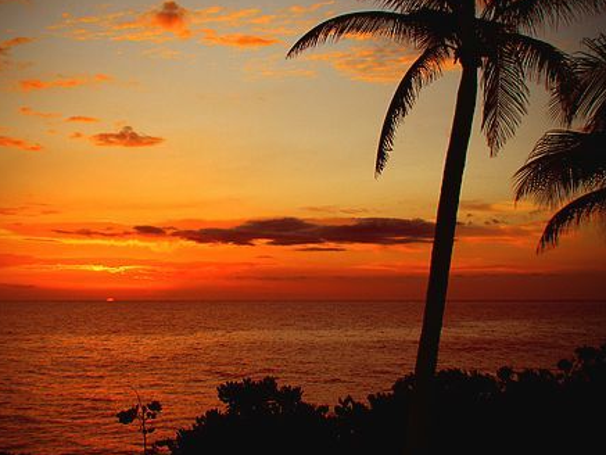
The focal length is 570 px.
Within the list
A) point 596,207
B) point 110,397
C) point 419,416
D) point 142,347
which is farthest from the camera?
point 142,347

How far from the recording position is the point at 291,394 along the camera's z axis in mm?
13103

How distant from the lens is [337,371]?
40.9 metres

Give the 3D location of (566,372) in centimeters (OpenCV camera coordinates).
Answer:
(700, 385, 1564)

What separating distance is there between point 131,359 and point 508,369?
4432cm

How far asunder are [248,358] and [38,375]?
17.9 metres

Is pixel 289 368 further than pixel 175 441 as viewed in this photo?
Yes

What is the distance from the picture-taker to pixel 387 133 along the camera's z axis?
11168 millimetres

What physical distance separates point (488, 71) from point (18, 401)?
105 feet

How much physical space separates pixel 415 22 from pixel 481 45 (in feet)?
4.21

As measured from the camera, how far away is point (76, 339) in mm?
76734

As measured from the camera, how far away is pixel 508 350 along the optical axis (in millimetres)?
57822

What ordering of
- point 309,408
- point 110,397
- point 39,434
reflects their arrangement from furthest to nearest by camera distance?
point 110,397
point 39,434
point 309,408

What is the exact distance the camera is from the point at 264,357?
53.3 meters

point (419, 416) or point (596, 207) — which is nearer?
point (419, 416)

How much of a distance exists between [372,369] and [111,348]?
34.2 m

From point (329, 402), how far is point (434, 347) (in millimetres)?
20946

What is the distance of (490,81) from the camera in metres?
10.9

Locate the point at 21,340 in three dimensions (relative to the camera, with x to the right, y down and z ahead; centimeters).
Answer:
(-3711, 1491, 7432)

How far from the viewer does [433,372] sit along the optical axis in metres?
9.69

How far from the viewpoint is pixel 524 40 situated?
1033 centimetres

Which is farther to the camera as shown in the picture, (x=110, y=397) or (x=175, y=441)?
(x=110, y=397)

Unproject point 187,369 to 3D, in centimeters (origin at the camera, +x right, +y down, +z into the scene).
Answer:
(-904, 1114, 4481)
